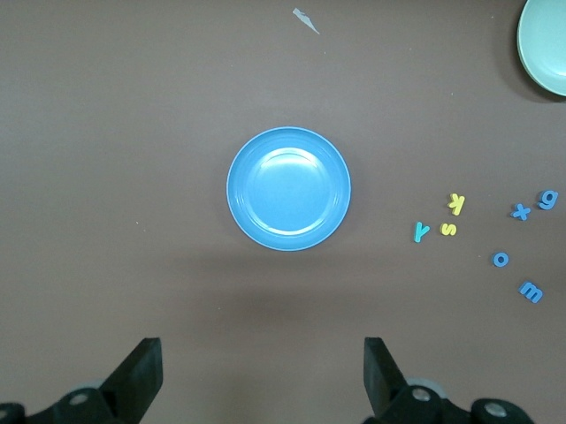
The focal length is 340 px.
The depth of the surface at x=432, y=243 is 58.1 cm.
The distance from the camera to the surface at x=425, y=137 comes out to 56.0 cm.
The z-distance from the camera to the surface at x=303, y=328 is 59.8 cm.
